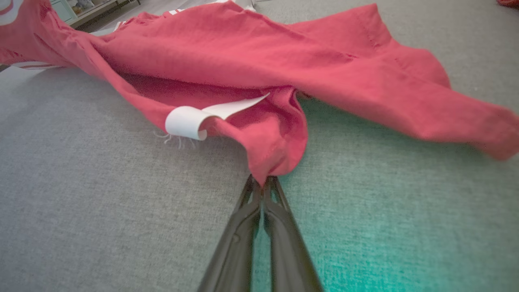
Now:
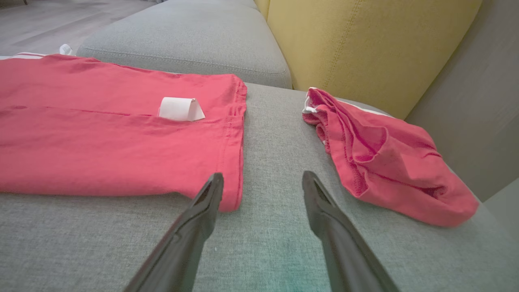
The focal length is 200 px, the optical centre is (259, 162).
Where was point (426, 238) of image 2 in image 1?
out of view
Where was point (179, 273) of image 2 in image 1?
on the gripper
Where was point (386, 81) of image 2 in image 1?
out of view
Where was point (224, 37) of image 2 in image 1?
out of view
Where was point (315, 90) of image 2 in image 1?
out of view
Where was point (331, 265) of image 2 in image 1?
on the gripper
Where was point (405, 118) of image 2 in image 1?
out of view
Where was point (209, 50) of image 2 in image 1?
out of view
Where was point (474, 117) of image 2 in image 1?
out of view
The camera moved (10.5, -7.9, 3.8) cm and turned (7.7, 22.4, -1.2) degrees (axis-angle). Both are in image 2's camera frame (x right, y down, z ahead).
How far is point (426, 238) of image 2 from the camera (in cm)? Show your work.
Same point in image 1: out of view, so can't triangulate
Depth ~ 16.6 cm
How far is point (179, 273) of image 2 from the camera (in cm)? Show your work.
Same point in image 1: it moves with the camera, so can't triangulate
Depth ~ 6.0 cm
